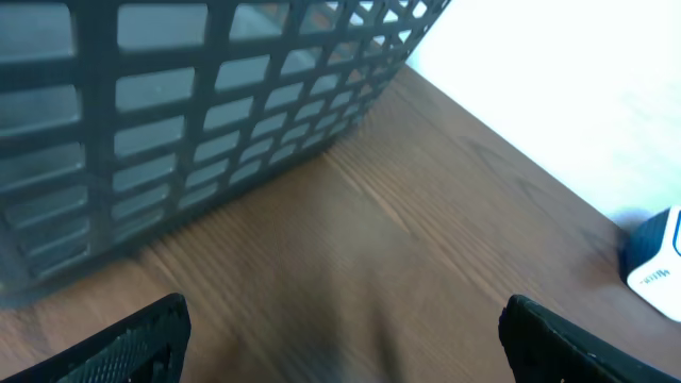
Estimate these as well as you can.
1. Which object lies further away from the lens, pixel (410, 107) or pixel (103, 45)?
pixel (410, 107)
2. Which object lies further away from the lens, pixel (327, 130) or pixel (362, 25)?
pixel (327, 130)
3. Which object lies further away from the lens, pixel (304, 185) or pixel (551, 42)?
pixel (551, 42)
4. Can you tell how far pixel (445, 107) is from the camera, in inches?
21.9
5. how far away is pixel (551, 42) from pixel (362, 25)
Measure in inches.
17.3
